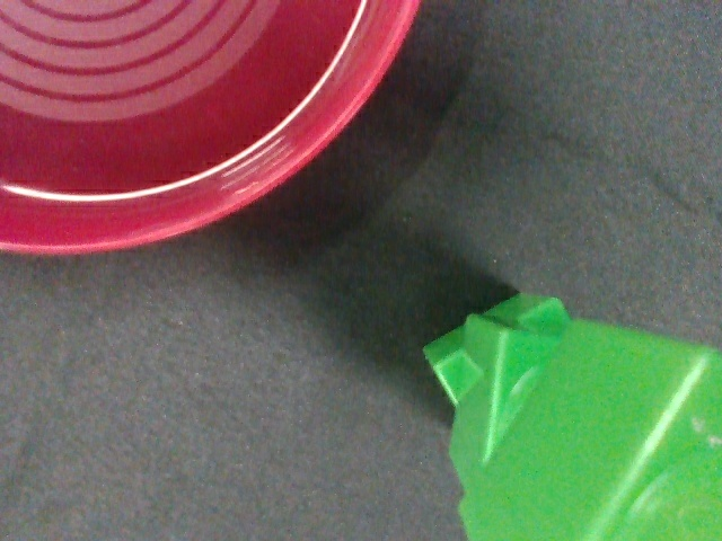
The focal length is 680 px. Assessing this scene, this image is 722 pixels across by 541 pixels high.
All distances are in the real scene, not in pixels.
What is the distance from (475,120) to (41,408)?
14.1 centimetres

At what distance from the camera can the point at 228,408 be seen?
0.611ft

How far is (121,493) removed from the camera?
18.7 cm

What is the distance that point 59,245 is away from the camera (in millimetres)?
165

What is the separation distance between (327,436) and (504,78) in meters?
0.11

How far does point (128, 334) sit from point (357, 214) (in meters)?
0.07

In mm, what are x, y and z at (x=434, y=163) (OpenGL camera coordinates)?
(19, 29, -184)

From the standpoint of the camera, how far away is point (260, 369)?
0.610ft

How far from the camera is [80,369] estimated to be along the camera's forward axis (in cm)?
18.7

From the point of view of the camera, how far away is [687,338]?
182 millimetres

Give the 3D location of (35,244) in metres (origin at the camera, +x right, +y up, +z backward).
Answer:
(-0.078, 0.007, -0.166)

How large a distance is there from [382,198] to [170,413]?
8.2 cm

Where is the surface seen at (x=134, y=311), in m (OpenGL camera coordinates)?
(-0.062, -0.011, -0.187)

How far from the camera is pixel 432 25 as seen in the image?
0.18m

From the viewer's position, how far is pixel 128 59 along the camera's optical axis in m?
0.18

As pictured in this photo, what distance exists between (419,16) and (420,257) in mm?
64

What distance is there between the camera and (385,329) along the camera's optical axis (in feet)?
0.61

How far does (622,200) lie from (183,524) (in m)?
0.15
